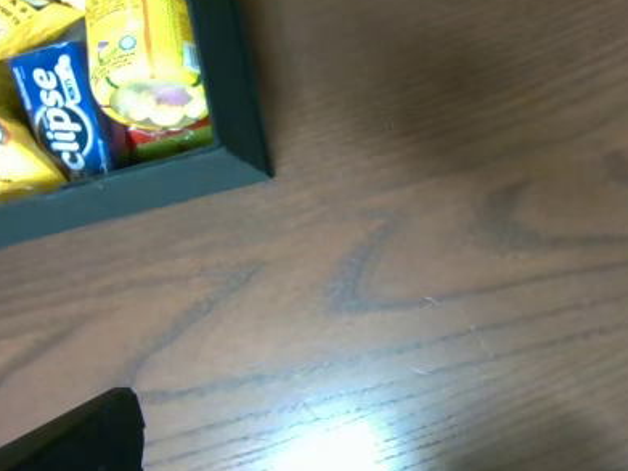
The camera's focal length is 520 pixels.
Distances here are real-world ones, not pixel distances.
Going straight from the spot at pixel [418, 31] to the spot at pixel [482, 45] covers 0.04 m.
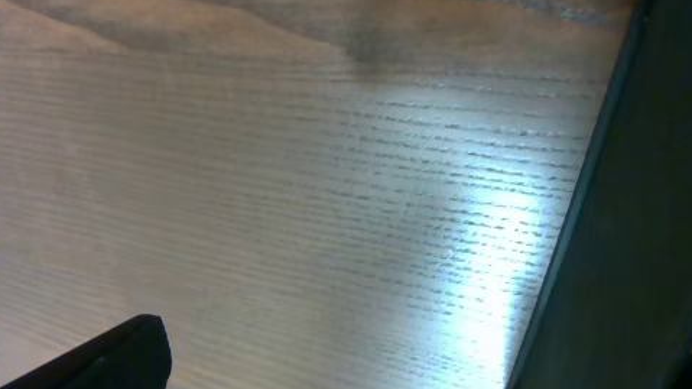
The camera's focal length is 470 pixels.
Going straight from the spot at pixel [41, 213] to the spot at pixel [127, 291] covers 0.05 m.
